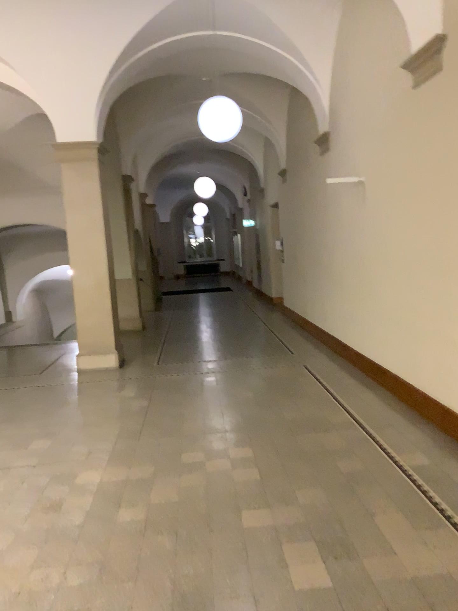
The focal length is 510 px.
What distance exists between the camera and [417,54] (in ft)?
13.5

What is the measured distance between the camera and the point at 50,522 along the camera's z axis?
3230 mm

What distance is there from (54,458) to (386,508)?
8.70ft

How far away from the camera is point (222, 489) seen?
11.6ft

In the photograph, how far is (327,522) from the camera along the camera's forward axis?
3059 millimetres

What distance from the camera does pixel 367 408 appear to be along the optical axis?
491 centimetres

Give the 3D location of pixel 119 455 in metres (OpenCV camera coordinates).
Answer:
(-0.90, 1.30, 4.20)

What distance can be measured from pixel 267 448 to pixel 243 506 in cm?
90

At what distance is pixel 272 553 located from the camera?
2.80 meters

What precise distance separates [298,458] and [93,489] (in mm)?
1561

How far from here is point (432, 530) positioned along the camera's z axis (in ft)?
9.63

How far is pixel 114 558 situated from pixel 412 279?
135 inches

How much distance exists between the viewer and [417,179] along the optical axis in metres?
4.52

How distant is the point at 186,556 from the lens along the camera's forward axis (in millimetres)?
2816

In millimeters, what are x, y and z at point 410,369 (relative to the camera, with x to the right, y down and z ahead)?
(1769, 690, 4906)

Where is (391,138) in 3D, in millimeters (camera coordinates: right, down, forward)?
(1561, -1533, 4836)
